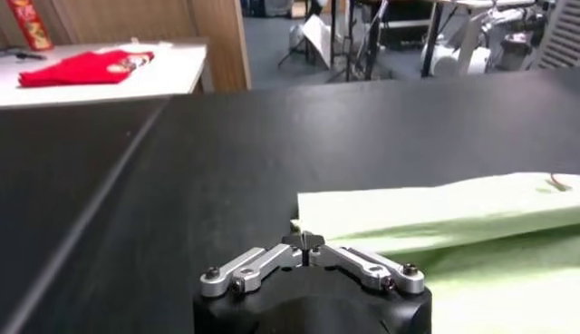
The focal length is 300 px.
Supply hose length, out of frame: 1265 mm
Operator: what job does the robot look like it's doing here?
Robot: It looks like a cloth-handling task, possibly folding or picking up fabric.
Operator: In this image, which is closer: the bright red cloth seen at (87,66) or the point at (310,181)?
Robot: The point at (310,181)
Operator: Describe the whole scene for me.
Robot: A gripper with silver linkages reaches in from the bottom edge over a black tabletop, with a pale green cloth lying to its right. Behind it on the left is a white table with a red cloth on it. The background is a cluttered room with a wooden panel, a grey-blue floor and assorted stands and equipment.
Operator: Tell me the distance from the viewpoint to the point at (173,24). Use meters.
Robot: About 1.28 meters
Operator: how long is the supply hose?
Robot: The supply hose is 1265 mm long.
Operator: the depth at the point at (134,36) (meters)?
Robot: About 1.26 meters
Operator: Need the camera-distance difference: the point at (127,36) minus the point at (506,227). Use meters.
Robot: About 0.97 meters
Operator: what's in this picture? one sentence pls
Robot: A robot gripper over a black table next to a light green cloth, with a red cloth on a white table and a cluttered room behind.
